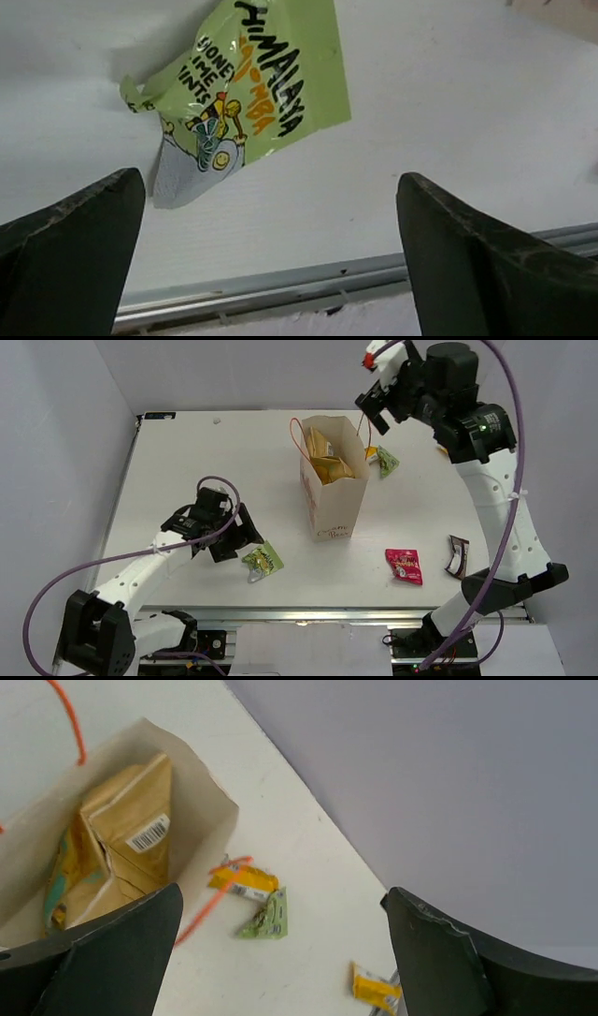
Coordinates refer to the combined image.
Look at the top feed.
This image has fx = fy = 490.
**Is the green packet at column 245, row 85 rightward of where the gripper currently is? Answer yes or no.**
no

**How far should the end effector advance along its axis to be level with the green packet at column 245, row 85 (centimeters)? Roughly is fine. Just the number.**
6

